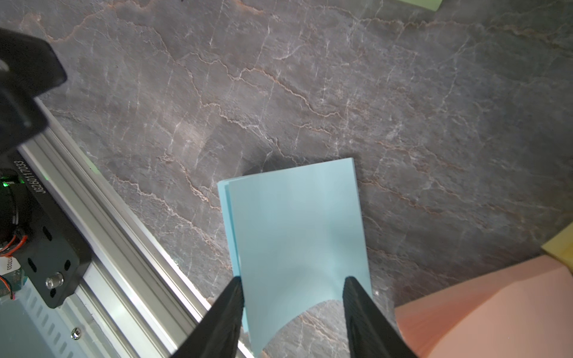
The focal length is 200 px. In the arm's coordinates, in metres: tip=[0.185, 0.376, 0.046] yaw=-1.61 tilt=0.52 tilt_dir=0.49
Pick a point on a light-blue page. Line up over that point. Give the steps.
Light-blue page: pixel (301, 193)
Spot straight below the gripper: (304, 265)
Offset right in the picture ≈ -0.002 m
Offset up in the picture ≈ 0.040 m
Picture right, in the arm's axes = (cos(yaw), sin(yaw)) = (cos(-1.61), sin(-1.61)) = (-0.039, -0.999)
Picture up, in the arm's axes = (-sin(yaw), cos(yaw)) = (0.999, -0.039)
Move = offset right × picture right + offset up × picture up = -0.002 × (-0.039, -0.999) + 0.040 × (0.999, -0.039) = (0.040, 0.000) m
New position = tip + move = (0.185, 0.376) + (0.040, 0.000) = (0.225, 0.376) m
Distance to move = √(0.040² + 0.000²) = 0.040 m
Lined up to begin with (within 0.02 m)? 0.040 ≥ 0.02, so no
